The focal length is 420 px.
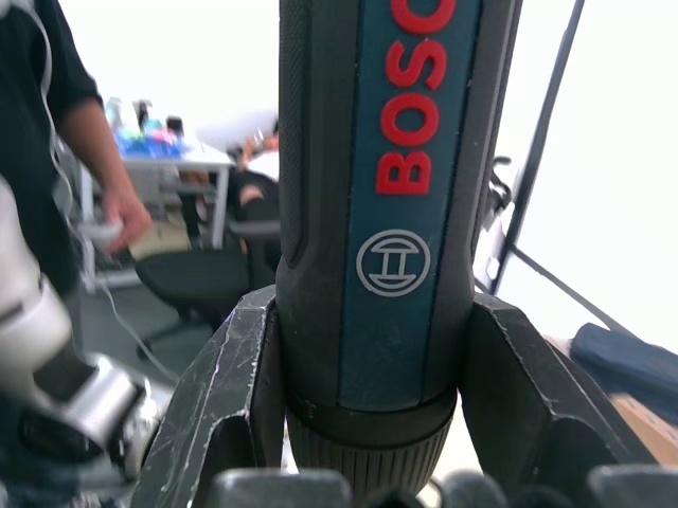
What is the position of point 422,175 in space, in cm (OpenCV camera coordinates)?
(1.2, -1.1, 6.1)

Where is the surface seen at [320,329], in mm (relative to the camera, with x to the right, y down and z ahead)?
(-4, 14, 72)

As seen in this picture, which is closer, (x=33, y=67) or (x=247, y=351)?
(x=247, y=351)

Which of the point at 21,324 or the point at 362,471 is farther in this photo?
the point at 21,324

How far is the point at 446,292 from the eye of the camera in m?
0.070

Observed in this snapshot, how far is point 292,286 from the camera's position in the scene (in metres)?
0.072

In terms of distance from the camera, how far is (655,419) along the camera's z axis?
1.716 ft

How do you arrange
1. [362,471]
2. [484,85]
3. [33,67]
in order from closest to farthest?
[484,85] < [362,471] < [33,67]

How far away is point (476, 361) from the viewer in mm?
79

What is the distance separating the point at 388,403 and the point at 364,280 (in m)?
0.027

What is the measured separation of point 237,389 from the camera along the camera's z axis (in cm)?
6.0

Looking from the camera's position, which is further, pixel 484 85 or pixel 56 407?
pixel 56 407

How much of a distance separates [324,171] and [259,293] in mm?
35

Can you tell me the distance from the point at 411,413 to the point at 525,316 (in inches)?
1.10

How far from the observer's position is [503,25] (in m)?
0.057

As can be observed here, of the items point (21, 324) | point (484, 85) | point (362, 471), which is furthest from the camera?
point (21, 324)

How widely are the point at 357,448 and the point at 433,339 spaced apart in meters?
0.027

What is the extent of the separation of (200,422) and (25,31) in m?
0.724

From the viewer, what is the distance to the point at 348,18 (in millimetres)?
55

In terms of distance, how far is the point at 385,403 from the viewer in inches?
3.06

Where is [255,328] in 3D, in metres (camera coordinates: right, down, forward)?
(-0.015, 0.014, 0.073)

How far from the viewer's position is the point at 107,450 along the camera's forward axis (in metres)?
0.303
